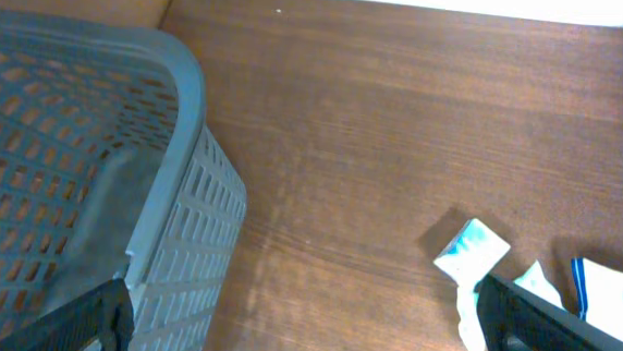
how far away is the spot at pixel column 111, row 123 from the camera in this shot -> 46.5 centimeters
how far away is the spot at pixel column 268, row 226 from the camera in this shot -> 49.5 centimeters
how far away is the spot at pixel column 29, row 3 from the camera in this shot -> 40.7 centimeters
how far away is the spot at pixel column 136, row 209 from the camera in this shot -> 51.4 centimeters
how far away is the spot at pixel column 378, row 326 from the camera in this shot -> 44.0 centimeters
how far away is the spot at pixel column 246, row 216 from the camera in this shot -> 50.3 centimeters
